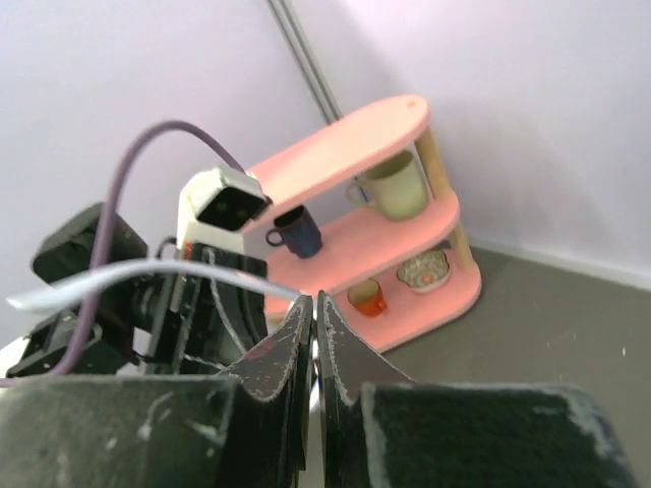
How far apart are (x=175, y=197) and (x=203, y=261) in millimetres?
514

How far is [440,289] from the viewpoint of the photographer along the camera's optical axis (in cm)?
72.8

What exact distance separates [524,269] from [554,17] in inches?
16.05

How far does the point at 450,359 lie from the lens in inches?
25.72

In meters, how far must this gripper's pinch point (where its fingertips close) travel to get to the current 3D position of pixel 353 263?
0.491

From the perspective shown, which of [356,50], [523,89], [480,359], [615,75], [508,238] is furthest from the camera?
[508,238]

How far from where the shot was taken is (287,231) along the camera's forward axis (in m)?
0.665

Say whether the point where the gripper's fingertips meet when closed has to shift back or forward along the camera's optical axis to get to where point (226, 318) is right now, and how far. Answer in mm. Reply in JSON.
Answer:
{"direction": "forward", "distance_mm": 110}

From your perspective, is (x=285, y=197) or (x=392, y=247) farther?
(x=392, y=247)

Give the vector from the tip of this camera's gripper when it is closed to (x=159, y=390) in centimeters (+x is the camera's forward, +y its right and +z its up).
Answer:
(-11.6, -1.0, 0.8)

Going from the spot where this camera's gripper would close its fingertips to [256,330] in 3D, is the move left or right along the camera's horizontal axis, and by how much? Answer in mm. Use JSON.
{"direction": "left", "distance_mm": 43}

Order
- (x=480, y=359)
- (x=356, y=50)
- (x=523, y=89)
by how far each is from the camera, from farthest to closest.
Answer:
(x=356, y=50) > (x=480, y=359) > (x=523, y=89)

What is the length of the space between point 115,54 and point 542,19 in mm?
623

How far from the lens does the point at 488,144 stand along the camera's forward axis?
67.6cm

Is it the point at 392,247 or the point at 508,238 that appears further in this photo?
the point at 508,238

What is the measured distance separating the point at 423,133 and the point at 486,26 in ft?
0.541

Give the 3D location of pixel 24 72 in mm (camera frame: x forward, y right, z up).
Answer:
(569, -434, 252)

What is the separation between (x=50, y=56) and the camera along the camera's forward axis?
582 millimetres

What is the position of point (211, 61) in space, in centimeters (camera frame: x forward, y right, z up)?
(72.2, -20.9, 33.9)

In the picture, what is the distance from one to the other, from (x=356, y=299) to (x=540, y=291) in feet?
1.036

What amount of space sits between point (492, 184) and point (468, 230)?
0.513 feet

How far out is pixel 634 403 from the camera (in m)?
0.496

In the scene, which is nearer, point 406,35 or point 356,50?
point 406,35

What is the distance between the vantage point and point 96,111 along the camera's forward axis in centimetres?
63.2

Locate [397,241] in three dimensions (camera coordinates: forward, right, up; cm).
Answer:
(63.1, 11.3, 0.9)

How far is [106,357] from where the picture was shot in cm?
32.2

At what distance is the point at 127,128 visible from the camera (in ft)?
2.185
